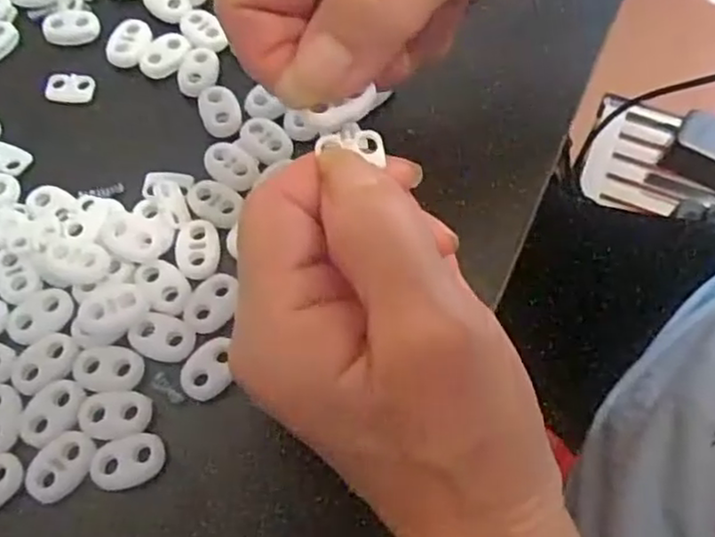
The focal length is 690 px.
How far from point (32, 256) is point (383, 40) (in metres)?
0.15

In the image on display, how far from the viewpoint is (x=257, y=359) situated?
0.16 meters

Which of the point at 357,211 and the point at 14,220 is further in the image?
the point at 14,220

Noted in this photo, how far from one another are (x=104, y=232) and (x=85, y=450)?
0.07 metres

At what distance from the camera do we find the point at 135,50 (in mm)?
283

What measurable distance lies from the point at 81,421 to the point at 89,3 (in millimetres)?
186

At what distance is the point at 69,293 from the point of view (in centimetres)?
23.9

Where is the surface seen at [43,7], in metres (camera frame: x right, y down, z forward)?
(-0.135, -0.112, 0.299)

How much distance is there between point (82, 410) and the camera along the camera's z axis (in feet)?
0.73

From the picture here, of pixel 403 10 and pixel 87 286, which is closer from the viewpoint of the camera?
pixel 403 10

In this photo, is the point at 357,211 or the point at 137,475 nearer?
the point at 357,211

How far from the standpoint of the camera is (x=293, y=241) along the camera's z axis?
0.17 m

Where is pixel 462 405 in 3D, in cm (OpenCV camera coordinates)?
(2.3, 3.0, 15.4)

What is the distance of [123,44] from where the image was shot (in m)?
0.28

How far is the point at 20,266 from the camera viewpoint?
0.24 m

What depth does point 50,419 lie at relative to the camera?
8.69 inches

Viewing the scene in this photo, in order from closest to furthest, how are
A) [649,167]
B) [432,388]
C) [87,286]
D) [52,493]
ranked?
[432,388] → [52,493] → [87,286] → [649,167]

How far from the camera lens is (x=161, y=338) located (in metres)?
0.23

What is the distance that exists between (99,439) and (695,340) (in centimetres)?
25.8

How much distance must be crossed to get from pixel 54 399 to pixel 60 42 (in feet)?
0.51

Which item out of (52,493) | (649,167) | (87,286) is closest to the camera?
(52,493)

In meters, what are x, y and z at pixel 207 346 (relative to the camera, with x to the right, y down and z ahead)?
(-0.050, 0.026, 0.230)

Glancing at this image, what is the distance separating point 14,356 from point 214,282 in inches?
2.72
